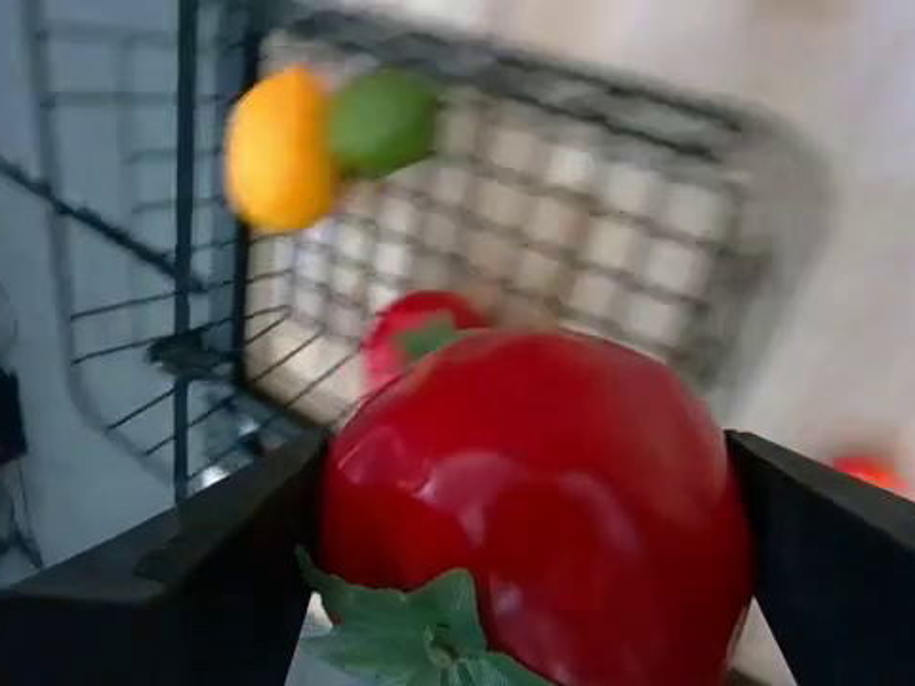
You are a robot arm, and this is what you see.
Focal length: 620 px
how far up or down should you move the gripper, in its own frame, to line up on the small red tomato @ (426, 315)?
It's 2.6 cm down.
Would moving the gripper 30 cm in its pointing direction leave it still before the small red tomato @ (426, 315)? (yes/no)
no
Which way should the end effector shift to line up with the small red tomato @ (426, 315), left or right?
Should be left.
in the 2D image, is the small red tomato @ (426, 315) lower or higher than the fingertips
The small red tomato @ (426, 315) is higher in the 2D image.
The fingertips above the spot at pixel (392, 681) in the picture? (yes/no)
Yes.
